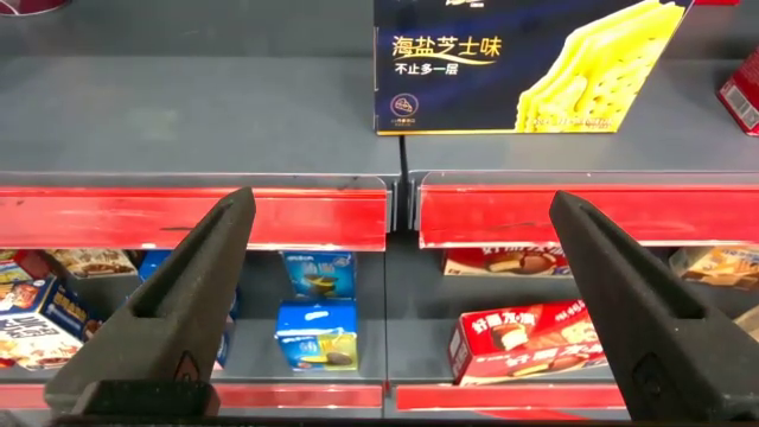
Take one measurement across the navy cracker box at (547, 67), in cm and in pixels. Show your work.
True size ~ 15.6 cm
Edge pixels: (374, 67), (654, 67)
Apparent size = 654 - 374 = 280 px
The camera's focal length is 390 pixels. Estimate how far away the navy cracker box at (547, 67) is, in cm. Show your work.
Depth = focal length * true size / apparent size = 390 * 15.6 / 280 = 21.7 cm
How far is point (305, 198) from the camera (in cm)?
22.9
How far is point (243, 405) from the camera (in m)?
0.562
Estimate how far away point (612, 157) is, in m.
0.238
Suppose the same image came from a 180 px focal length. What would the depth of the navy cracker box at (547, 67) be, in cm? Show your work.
Depth = focal length * true size / apparent size = 180 * 15.6 / 280 = 10.0 cm
